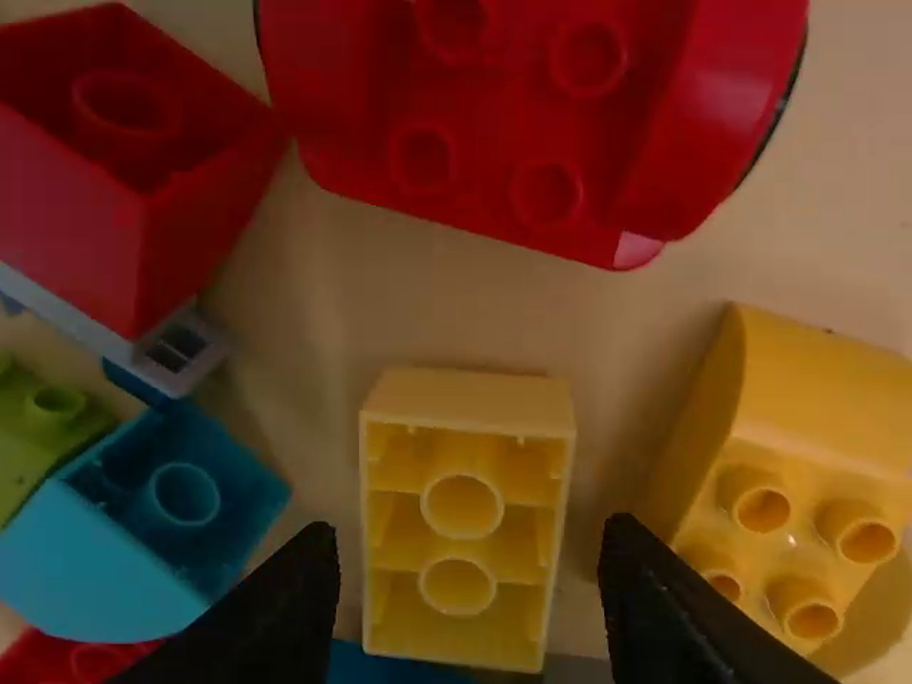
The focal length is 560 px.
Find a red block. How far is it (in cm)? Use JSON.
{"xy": [137, 156], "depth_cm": 7.3}
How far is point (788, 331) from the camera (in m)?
0.089
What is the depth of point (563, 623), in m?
0.121
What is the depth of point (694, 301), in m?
0.095
